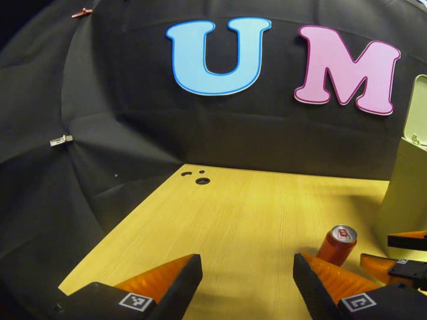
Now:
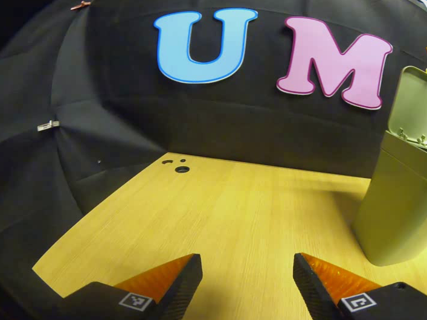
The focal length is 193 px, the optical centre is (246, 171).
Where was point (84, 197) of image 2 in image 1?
[103, 212]
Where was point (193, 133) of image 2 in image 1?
[212, 144]
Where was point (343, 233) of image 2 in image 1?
[365, 236]
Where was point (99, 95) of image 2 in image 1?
[112, 107]
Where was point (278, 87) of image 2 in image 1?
[296, 97]
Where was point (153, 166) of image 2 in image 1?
[173, 179]
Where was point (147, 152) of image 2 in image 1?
[164, 164]
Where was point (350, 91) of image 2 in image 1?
[363, 98]
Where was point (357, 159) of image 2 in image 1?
[373, 163]
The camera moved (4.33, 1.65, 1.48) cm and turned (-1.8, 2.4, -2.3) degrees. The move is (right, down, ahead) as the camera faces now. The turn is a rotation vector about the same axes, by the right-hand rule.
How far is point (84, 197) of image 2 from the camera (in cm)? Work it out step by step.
In image 1: (103, 212)
Lens distortion: too large to triangulate
Depth by eye: about 60.3 cm
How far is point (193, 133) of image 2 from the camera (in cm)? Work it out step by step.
In image 1: (212, 144)
Lens distortion: too large to triangulate
Depth by eye: about 66.1 cm
